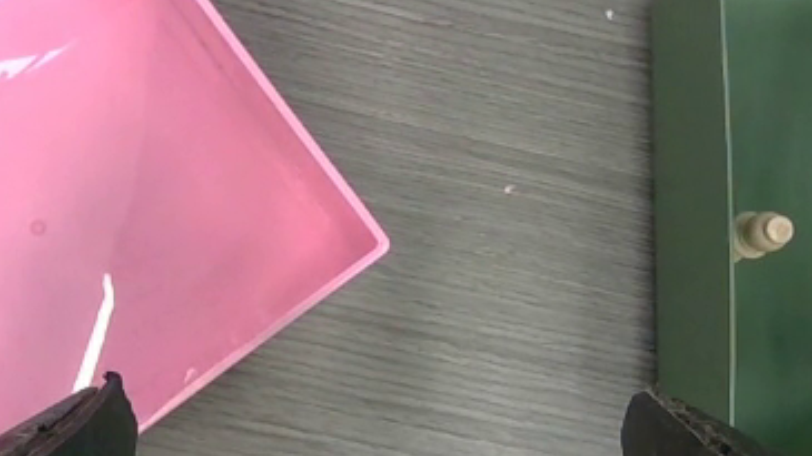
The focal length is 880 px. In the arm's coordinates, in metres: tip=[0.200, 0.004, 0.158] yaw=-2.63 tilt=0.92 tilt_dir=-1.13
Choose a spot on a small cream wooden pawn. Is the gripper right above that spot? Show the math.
Small cream wooden pawn: pixel (759, 232)
Spot straight below the gripper: (349, 378)
Error right in the picture ≈ 0.126 m
Error up in the picture ≈ 0.045 m
Picture right, in the arm's axes = (cos(yaw), sin(yaw)) = (cos(-2.63), sin(-2.63)) = (-0.872, -0.490)
Picture up, in the arm's axes = (-sin(yaw), cos(yaw)) = (0.490, -0.872)
Move = error right * picture right + error up * picture up = 0.126 * (-0.872, -0.490) + 0.045 * (0.490, -0.872) = (-0.088, -0.101) m
Target = tip + move = (0.200, 0.004) + (-0.088, -0.101) = (0.112, -0.097) m
Distance to move = sqrt((-0.088)^2 + (-0.101)^2) = 0.134 m
Lined up (within 0.02 m)? 0.134 >= 0.02, so no
